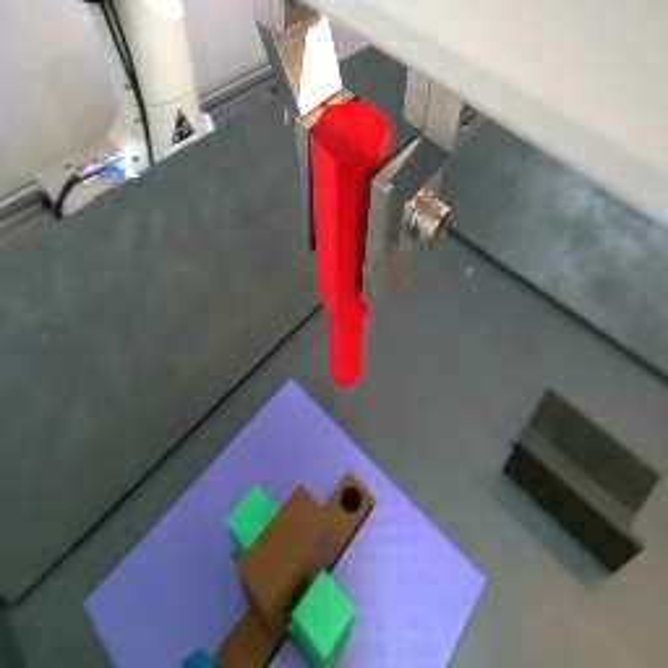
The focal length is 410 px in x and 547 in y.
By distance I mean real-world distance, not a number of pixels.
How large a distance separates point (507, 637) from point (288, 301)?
35.8 centimetres

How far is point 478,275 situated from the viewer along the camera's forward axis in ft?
1.977

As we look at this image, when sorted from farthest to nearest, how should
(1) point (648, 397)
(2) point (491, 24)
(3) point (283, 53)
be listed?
(1) point (648, 397) > (3) point (283, 53) > (2) point (491, 24)

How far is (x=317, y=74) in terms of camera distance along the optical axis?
0.123 meters

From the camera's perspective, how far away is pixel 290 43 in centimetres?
11.5

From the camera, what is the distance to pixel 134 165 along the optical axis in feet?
1.902

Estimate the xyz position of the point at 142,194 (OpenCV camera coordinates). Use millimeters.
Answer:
(-196, -114, 432)

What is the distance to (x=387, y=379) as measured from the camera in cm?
50.3

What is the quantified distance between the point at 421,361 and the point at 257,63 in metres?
0.752

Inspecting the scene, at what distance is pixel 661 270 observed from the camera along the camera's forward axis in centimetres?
51.4

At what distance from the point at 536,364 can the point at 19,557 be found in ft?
1.897

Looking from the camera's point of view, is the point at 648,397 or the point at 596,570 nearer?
the point at 596,570

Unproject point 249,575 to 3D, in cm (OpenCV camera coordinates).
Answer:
(-4.9, 11.3, 25.7)

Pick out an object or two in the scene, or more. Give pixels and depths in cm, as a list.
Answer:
- slab [296,562]: 26.2 cm

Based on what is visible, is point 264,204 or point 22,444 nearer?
point 22,444

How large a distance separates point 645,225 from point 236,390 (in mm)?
546

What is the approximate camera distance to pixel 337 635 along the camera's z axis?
10.40 inches

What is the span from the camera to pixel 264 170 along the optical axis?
1.686 ft
